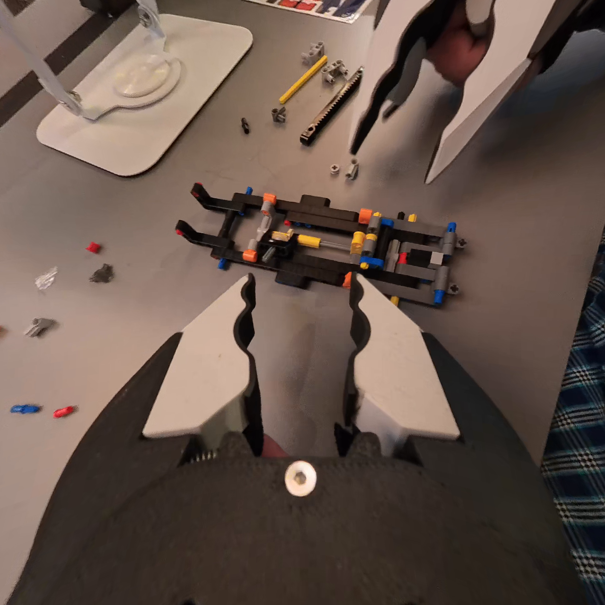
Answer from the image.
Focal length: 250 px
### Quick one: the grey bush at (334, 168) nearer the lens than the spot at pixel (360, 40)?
Yep.

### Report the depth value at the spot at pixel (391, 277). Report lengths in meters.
0.170 meters.

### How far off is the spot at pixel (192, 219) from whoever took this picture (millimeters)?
217 millimeters.

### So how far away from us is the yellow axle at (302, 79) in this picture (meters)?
0.248 meters.

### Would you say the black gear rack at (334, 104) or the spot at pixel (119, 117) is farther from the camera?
The spot at pixel (119, 117).

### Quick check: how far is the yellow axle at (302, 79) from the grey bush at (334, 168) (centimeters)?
11.3 centimeters.

